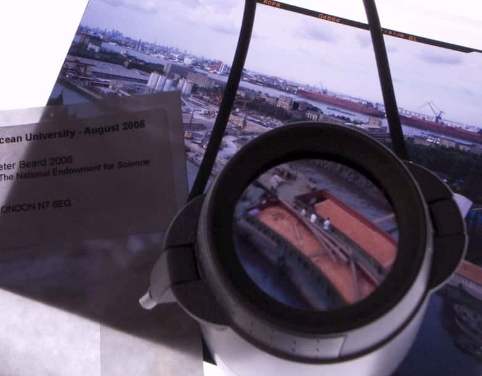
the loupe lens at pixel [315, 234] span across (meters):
0.032
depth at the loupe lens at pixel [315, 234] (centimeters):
15.3
